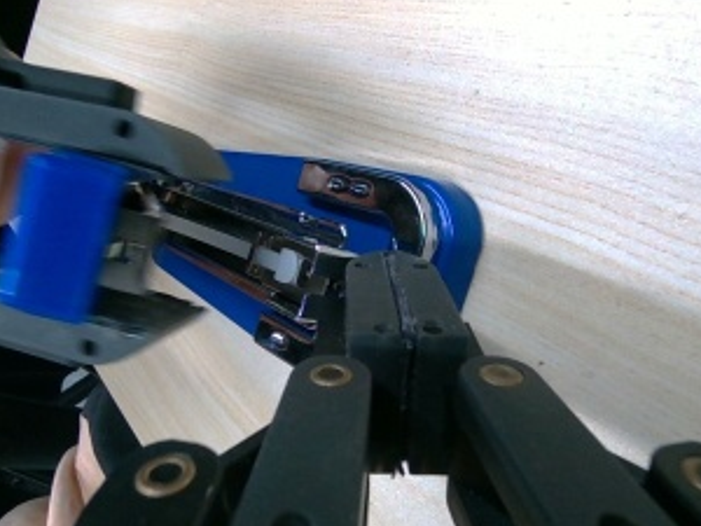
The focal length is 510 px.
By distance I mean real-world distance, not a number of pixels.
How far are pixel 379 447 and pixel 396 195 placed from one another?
6.1cm

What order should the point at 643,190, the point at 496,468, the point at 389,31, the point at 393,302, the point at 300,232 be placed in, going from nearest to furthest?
the point at 496,468, the point at 393,302, the point at 643,190, the point at 300,232, the point at 389,31

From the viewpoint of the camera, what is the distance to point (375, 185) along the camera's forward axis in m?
0.12

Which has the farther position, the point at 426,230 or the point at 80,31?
the point at 80,31

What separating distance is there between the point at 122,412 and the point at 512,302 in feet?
0.62

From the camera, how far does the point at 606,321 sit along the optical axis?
0.10 m

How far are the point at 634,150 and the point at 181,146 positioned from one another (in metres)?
0.09

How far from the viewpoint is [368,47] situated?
0.513 feet

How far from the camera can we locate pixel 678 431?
90 millimetres

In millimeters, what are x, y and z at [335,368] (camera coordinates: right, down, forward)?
(-2, 13, 62)

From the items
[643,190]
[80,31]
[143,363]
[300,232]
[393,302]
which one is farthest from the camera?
[80,31]

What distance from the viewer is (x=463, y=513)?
6.2 centimetres

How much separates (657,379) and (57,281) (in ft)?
0.34

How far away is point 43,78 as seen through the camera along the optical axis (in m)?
0.09

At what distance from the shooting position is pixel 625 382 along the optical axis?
0.318ft

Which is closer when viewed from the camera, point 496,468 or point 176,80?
point 496,468

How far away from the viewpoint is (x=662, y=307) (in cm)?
9.5

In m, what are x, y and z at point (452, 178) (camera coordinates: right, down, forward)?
(0.026, -0.021, 0.129)

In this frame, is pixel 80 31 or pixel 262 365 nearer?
pixel 262 365

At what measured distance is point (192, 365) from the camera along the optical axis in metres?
0.20

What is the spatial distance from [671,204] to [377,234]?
0.194 feet

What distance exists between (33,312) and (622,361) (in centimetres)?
10.4

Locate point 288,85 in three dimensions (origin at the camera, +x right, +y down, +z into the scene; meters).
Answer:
(-0.022, -0.063, 0.180)
